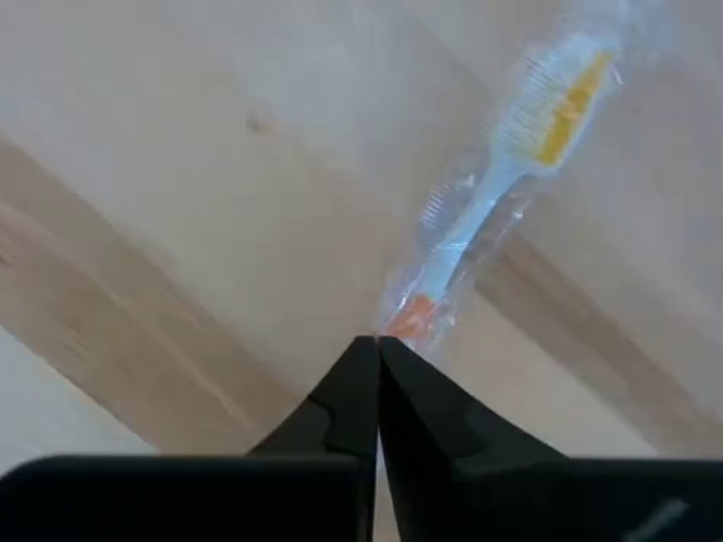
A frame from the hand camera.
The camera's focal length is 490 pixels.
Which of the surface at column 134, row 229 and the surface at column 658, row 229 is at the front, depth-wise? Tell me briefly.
Should be the surface at column 134, row 229.

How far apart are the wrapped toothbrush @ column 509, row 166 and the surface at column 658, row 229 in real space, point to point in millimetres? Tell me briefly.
roughly 49 mm

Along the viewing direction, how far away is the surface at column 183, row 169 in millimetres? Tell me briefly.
Maybe 128 mm.

